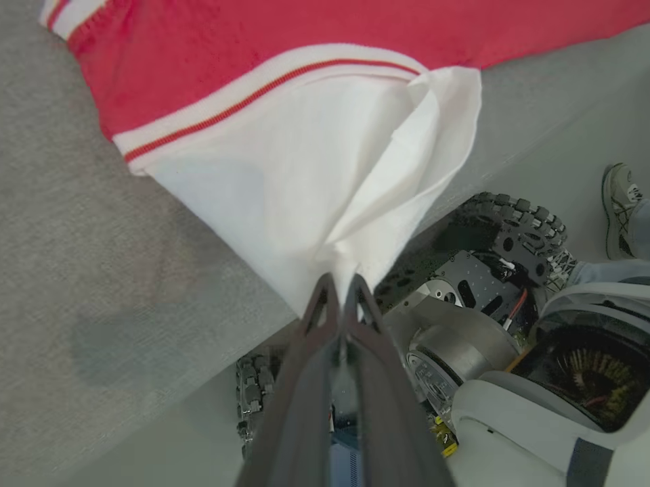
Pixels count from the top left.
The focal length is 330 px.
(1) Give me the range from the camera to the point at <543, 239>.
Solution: That's 539 mm.
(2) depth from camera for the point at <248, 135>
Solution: The camera is 164 mm from the point at <248, 135>.
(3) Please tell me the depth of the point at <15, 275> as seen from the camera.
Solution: Approximately 163 mm.
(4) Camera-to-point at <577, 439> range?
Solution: Roughly 195 mm.
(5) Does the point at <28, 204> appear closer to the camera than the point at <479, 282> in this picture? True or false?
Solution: true
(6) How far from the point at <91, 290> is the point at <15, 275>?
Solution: Approximately 32 mm.
